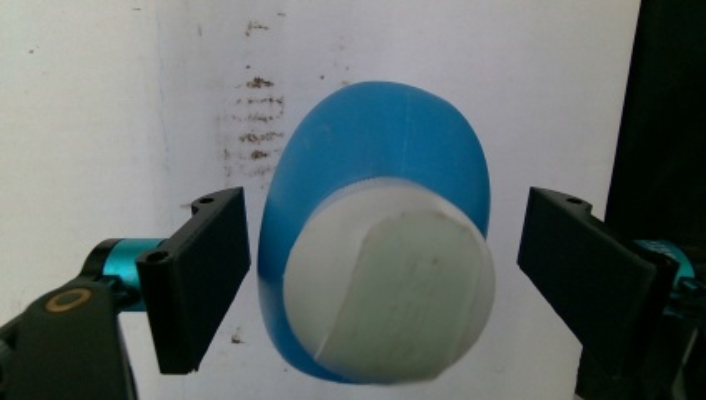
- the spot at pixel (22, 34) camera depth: 22.2 cm.
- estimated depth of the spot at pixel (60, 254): 24.7 cm.
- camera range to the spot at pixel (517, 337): 26.2 cm.
